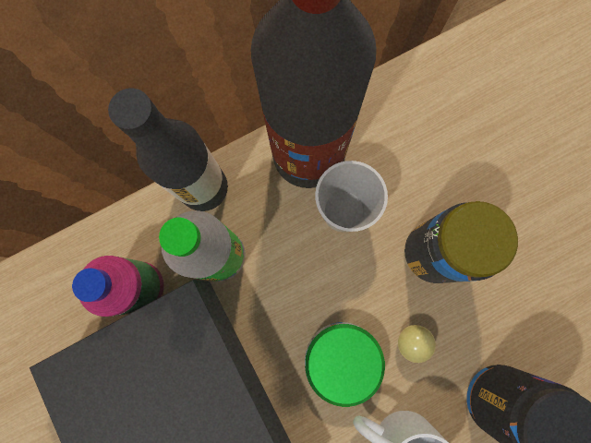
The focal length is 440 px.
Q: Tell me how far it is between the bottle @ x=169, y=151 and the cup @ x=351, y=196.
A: approximately 23.8 cm
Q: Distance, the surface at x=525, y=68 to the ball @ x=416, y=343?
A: approximately 36.8 cm
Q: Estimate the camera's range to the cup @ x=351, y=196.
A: approximately 52.7 cm
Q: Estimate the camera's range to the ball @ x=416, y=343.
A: approximately 46.5 cm
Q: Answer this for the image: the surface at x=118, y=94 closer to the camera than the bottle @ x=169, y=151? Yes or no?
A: yes
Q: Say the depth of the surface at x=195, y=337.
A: approximately 42.9 cm
